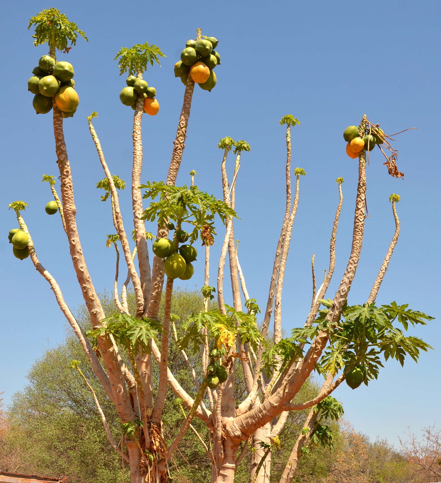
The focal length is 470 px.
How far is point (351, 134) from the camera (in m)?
5.49
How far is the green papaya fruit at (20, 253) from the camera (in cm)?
619.5
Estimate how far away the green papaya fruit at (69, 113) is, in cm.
533.6
